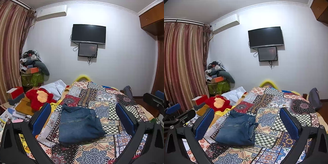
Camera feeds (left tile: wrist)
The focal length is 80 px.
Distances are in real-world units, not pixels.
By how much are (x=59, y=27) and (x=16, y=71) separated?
4.714ft

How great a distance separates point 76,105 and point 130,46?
6.115ft

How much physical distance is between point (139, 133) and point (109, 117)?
0.50 meters

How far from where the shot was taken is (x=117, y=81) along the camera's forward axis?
178.6cm

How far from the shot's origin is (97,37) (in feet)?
4.82

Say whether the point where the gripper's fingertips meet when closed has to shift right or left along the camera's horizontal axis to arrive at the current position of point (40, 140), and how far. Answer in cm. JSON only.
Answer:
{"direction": "left", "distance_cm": 23.9}

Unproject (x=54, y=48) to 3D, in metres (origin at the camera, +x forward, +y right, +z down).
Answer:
(1.653, -0.658, -0.810)

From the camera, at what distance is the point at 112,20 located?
1.35m

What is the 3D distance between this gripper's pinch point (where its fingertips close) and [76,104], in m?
0.55

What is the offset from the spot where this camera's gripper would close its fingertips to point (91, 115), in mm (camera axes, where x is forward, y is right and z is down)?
(269, 53, 152)

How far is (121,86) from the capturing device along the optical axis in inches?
71.40

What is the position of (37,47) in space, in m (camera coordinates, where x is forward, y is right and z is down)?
(1.659, -1.182, -0.893)

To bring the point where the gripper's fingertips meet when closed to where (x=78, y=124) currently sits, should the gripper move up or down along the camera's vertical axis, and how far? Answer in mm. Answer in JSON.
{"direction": "down", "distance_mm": 192}

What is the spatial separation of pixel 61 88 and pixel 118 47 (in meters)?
1.53

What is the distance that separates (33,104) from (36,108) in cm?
5.4

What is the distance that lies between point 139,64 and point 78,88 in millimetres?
1787

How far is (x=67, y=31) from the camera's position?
59.77 inches

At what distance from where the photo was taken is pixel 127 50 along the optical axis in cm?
153.5

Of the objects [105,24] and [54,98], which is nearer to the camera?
[54,98]

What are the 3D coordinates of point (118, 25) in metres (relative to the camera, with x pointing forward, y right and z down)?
(1.370, 0.901, -1.381)

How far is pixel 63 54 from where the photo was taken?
1.69 m

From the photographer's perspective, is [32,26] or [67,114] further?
[32,26]

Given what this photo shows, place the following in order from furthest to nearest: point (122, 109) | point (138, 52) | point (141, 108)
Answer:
point (138, 52), point (141, 108), point (122, 109)

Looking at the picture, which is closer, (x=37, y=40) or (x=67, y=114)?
(x=67, y=114)

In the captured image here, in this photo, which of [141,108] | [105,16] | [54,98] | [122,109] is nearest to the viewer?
[122,109]

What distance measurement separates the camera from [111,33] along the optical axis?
146.3cm

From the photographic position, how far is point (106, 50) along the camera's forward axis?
1595 mm
